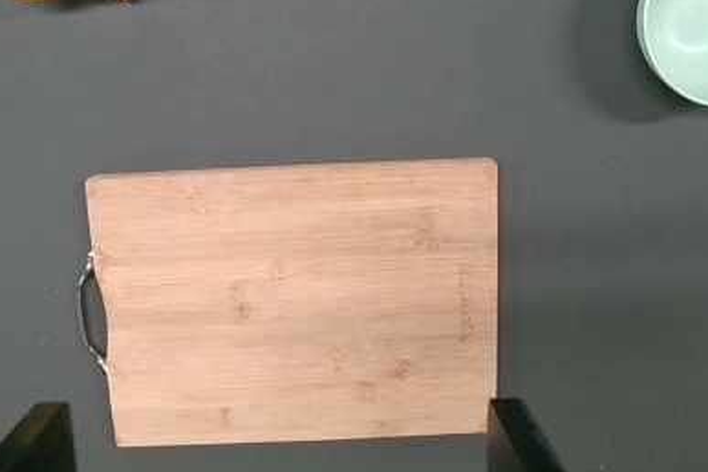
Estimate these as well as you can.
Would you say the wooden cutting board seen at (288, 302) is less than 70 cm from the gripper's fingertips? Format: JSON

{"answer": true}

